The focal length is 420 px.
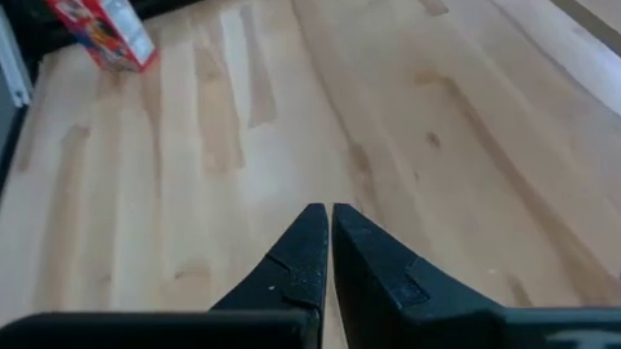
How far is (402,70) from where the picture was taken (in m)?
0.435

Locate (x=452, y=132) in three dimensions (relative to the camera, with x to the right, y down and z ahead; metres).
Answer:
(0.128, -0.039, 0.378)

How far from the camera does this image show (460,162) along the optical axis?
0.359 meters

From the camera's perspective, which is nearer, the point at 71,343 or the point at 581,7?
the point at 71,343

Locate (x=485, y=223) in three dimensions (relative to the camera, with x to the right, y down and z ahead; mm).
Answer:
(133, 37, 325)

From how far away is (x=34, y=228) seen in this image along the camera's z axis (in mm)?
416

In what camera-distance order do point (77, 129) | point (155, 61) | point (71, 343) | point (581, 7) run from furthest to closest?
point (155, 61) > point (77, 129) > point (581, 7) > point (71, 343)

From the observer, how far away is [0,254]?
1.328ft

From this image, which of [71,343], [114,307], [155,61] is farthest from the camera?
[155,61]

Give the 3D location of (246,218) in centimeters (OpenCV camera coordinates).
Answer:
(-5.7, 3.8, 37.1)

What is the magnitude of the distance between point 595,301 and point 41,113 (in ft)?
2.014

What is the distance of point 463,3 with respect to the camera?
47.7 centimetres

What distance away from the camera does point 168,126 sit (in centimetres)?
46.2

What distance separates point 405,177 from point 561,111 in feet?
0.489

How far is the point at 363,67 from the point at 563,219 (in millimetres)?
240

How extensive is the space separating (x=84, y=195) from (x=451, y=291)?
44.6cm

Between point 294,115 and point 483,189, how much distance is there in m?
0.195

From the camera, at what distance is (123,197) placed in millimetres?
415

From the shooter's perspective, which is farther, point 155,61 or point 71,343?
point 155,61

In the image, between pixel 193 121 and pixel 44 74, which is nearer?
pixel 193 121

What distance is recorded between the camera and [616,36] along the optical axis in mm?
215

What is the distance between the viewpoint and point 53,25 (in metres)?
0.602

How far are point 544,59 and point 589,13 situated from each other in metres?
0.192
